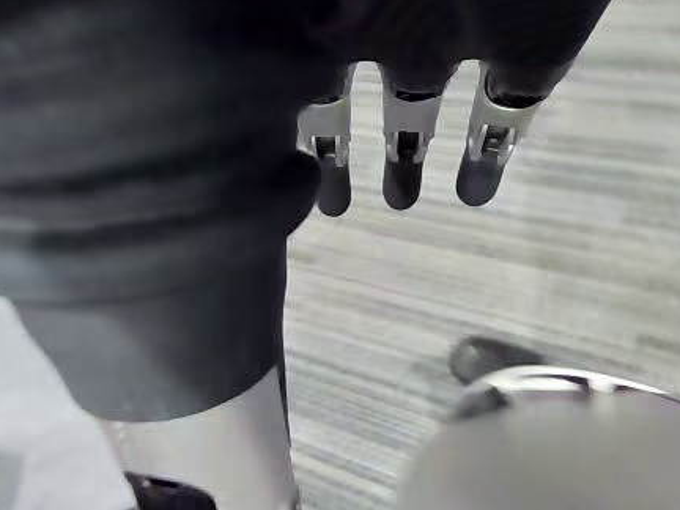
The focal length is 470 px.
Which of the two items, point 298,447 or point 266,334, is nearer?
point 266,334

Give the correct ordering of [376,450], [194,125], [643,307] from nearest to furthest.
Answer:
[194,125], [643,307], [376,450]

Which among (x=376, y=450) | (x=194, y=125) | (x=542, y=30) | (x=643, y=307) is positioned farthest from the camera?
(x=376, y=450)

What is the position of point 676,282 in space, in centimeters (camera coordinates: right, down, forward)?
(35.3, 2.9, 46.8)

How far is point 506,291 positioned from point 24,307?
0.532 m

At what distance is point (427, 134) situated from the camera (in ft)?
0.509

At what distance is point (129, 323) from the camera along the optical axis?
2.47 inches

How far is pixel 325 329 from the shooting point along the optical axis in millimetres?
638

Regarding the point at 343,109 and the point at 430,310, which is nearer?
the point at 343,109

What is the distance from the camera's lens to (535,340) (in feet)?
1.689

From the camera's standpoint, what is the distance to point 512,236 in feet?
1.795

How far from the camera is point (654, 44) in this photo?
1.695 feet

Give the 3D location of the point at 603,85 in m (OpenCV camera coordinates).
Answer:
(0.304, -0.196, 0.532)

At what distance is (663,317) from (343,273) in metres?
0.379

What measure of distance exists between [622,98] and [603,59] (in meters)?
0.054

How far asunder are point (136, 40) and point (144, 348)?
0.037 m

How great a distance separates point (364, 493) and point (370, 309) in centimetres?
22.9

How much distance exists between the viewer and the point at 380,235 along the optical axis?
0.624 meters

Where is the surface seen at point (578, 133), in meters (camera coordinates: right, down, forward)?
(0.276, -0.142, 0.535)

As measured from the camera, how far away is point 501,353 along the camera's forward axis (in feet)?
1.731

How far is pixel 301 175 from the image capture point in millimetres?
69

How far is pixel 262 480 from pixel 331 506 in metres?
0.582

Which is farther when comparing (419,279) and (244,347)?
(419,279)
